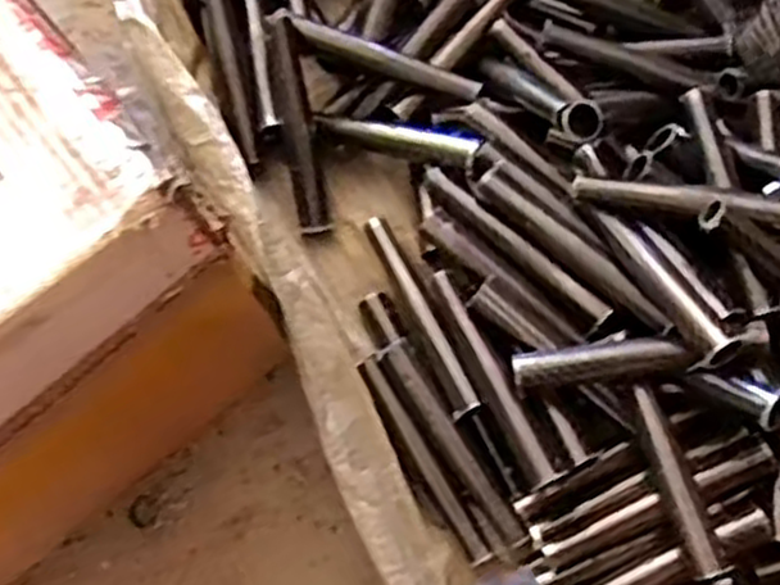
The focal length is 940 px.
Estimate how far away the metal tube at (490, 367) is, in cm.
59.5
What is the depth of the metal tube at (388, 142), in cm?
64.7
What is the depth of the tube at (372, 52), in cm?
64.7
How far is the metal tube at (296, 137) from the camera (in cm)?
66.0
